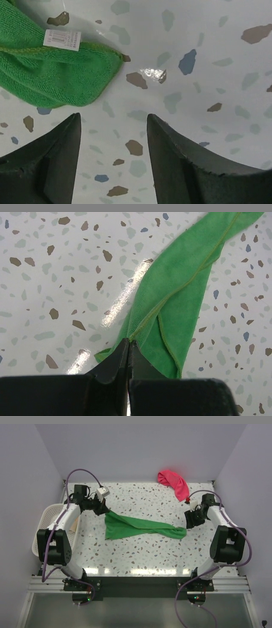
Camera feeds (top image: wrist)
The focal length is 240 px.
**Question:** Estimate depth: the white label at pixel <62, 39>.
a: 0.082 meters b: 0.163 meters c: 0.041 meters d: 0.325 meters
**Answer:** b: 0.163 meters

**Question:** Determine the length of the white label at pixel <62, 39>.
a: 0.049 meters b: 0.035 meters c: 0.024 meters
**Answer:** c: 0.024 meters

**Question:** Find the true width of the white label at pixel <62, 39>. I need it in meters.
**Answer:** 0.013 meters

